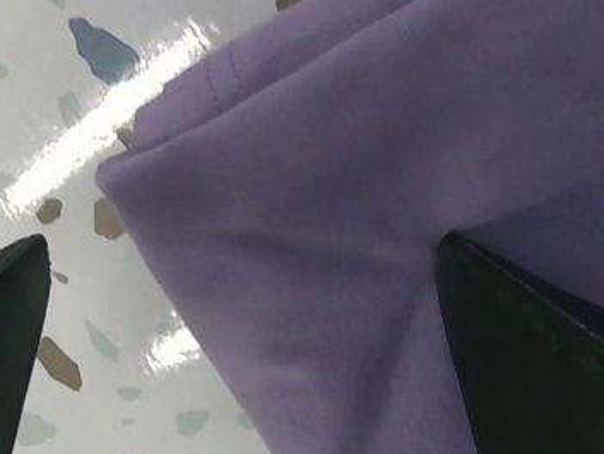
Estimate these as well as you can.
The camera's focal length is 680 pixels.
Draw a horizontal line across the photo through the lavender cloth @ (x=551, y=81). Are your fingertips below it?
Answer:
yes
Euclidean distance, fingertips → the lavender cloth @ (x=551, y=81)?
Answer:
0.07 meters
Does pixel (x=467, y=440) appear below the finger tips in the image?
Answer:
yes
